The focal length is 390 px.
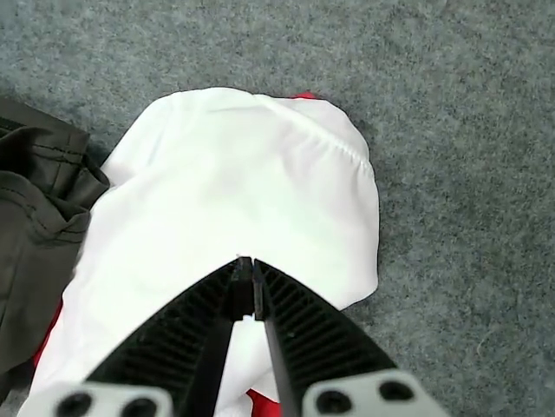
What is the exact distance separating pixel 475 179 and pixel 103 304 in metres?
0.23

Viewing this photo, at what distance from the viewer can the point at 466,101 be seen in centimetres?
24.0

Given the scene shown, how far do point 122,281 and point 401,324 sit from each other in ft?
0.55

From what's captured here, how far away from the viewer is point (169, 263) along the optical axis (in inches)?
8.18

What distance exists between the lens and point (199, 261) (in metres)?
0.20

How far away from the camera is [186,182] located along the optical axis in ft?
0.71

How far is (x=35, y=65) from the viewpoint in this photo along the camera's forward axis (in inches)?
10.19

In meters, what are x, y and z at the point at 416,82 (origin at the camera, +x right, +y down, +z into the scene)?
(0.092, -0.074, 0.242)

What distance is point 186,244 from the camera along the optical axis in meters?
0.21

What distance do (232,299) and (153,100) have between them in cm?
17.9

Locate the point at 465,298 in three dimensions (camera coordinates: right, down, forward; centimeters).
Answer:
(12.1, 5.7, 24.2)

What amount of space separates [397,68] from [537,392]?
8.50 inches

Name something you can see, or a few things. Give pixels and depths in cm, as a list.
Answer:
- dark olive shirt (35, 218): 21.9 cm
- white shirt (235, 174): 21.1 cm

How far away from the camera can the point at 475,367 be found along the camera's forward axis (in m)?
0.24

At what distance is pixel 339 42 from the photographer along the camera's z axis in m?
0.25
